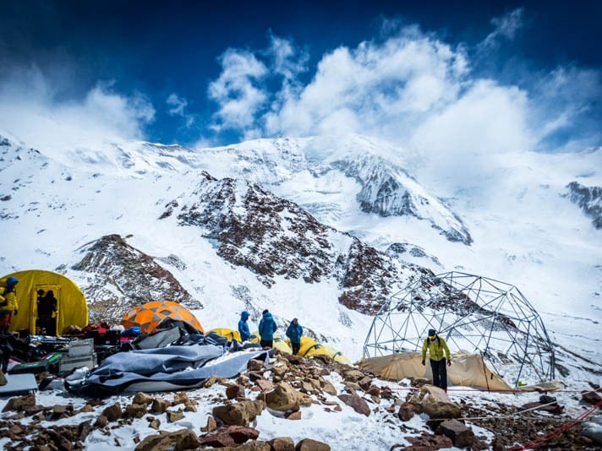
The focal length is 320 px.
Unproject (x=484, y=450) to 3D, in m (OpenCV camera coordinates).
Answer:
(2.48, 3.05, 4.28)

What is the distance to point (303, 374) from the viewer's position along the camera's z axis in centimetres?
642

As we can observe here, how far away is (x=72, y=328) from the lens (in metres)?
9.39

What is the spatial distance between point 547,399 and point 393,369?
427 centimetres

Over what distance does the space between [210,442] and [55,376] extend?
150 inches

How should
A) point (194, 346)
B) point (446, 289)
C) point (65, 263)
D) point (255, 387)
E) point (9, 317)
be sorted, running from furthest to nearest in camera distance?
point (446, 289)
point (65, 263)
point (9, 317)
point (194, 346)
point (255, 387)

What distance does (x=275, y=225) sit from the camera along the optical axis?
42.2 metres

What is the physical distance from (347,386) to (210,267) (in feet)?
79.7

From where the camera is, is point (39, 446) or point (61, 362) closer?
point (39, 446)

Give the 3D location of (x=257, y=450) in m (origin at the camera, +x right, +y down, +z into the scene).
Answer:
(-0.46, 2.40, 3.39)

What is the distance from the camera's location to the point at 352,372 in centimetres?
708

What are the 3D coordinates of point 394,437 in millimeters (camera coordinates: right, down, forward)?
(1328, 3023, 4503)

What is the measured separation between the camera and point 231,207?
132 ft

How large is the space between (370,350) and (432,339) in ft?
58.4

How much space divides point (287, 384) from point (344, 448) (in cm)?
129

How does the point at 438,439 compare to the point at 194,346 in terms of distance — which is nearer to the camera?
the point at 438,439

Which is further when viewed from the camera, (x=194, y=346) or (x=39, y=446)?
(x=194, y=346)

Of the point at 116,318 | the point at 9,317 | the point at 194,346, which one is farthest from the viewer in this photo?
the point at 116,318

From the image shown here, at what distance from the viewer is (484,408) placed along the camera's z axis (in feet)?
20.6

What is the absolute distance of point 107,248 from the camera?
20965 mm

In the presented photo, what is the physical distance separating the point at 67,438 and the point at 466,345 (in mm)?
34821

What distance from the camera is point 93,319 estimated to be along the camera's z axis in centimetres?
1348

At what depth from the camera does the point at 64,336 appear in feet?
30.5
